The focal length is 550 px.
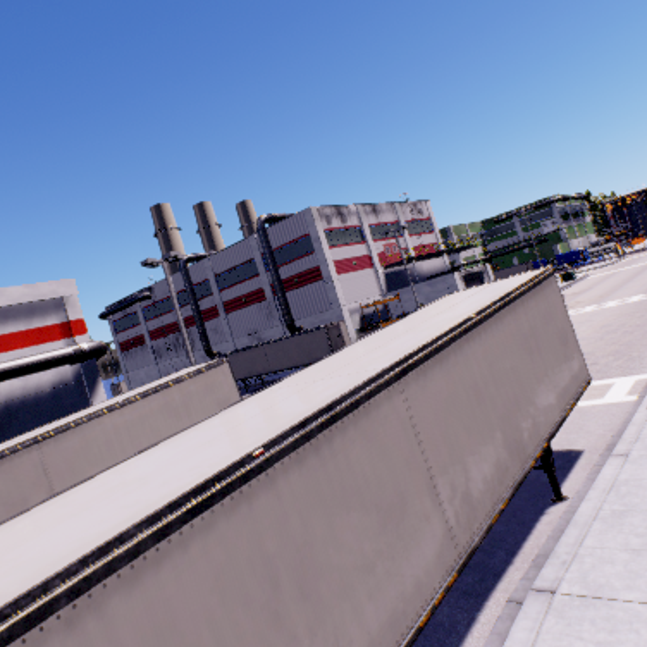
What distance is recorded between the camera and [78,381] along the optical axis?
30774mm

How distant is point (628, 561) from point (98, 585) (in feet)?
23.6

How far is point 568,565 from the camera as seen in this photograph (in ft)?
27.3

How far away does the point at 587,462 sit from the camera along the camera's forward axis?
1265 centimetres

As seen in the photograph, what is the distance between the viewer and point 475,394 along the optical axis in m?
9.02

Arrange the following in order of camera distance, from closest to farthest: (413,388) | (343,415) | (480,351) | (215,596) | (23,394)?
(215,596), (343,415), (413,388), (480,351), (23,394)

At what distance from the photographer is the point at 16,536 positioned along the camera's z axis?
5143mm

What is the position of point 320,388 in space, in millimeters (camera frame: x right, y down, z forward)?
(-67, 882, 7599)

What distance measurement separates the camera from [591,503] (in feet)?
32.9

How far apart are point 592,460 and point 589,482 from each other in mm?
1435

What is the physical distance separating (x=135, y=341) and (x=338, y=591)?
7432 cm

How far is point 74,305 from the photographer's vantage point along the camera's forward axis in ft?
103

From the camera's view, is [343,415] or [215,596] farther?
[343,415]

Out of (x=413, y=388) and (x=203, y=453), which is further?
(x=413, y=388)

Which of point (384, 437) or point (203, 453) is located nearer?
point (203, 453)

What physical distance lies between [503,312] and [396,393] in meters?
4.19

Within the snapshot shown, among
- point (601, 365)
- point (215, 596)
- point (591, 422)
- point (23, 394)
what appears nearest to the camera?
point (215, 596)

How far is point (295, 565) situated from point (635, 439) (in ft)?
32.1

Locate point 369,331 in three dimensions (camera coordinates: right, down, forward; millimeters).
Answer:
(4330, 768, 55891)

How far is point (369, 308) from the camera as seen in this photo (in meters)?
56.6

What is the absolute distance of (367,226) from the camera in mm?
59469

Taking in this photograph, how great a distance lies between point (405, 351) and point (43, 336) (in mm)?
27420

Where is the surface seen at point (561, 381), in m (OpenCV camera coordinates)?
(4.92, 1.20, 12.07)
